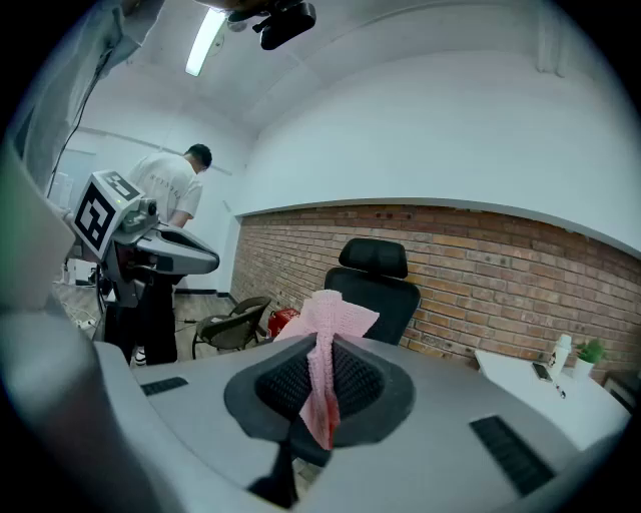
Question: Figure out the depth difference between the spot at [373, 209] and the closer spot at [458, 234]
In centimetres, please.
Answer: about 37.7 cm

Question: Figure out the depth difference between the spot at [243, 191] and the closer spot at [434, 161]
In centimetres, please.
Answer: about 178.0 cm

Question: Figure out the depth difference between the spot at [309, 141] and the closer spot at [387, 167]
In centimetres, please.
Answer: about 60.9 cm

Question: What's the camera depth reading for the spot at [236, 300], in centimetres?
Answer: about 238.0 cm

Question: what is distance between the spot at [236, 300] and the spot at [387, 167]
In centimetres, please.
Answer: about 281.9 cm

